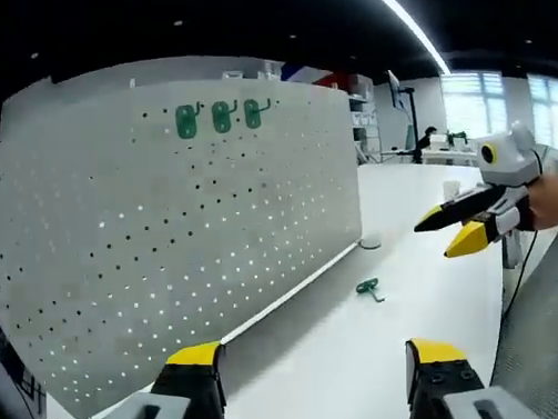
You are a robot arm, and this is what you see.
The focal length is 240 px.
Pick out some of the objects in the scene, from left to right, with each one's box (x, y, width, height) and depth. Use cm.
- green hook: [175, 102, 26, 37]; 22.8 cm
- green hook: [212, 100, 27, 33]; 26.3 cm
- green hook: [244, 98, 28, 31]; 30.0 cm
- green hook: [356, 278, 29, 24]; 39.6 cm
- computer monitor: [387, 70, 19, 42]; 173.7 cm

